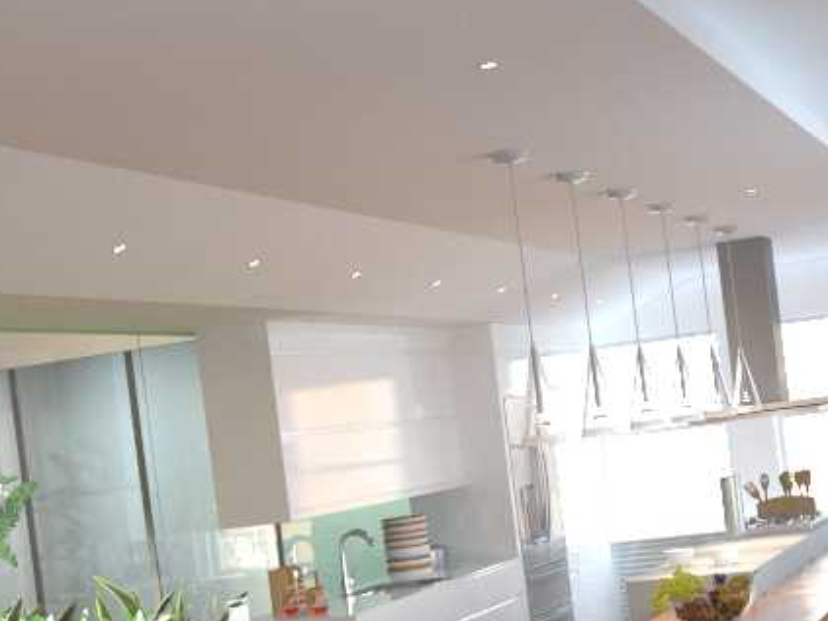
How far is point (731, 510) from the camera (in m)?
9.778
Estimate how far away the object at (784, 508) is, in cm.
1064.1
